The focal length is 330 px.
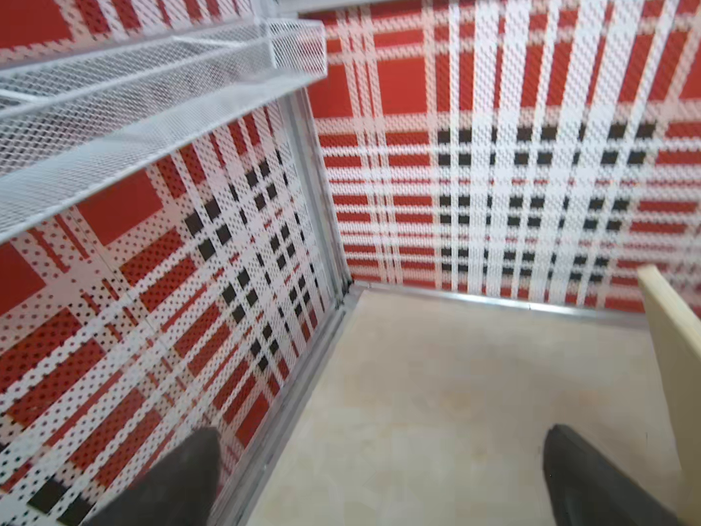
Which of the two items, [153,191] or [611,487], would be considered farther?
[153,191]

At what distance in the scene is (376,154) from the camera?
53.1cm

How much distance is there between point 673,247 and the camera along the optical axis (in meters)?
0.452

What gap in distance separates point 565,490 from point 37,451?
0.371 metres

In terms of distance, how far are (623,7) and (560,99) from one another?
3.82 inches

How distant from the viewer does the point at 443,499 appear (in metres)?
0.371

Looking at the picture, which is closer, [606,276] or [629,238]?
[629,238]

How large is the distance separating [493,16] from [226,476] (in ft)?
2.121

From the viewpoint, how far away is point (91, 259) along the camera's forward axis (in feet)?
0.999

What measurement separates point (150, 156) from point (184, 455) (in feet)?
0.653

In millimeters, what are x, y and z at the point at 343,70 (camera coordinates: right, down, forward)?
(-8, -255, 471)

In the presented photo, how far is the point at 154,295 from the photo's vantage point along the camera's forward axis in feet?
1.179

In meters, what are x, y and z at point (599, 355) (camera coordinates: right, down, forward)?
(0.366, 0.126, 0.460)

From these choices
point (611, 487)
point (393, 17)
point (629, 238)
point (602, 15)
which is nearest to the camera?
point (611, 487)

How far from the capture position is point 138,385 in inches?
14.02

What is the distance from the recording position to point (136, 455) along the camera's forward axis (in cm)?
36.2

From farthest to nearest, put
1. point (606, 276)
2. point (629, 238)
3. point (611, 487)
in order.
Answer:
point (606, 276) → point (629, 238) → point (611, 487)

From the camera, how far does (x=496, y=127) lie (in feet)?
1.449

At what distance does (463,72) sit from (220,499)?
61.6 cm

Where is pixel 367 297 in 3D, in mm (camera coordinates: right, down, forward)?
(37, 62, 647)

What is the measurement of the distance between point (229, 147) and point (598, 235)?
54.2 centimetres

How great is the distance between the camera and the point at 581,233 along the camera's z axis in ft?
1.610

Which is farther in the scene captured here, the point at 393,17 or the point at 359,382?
the point at 359,382
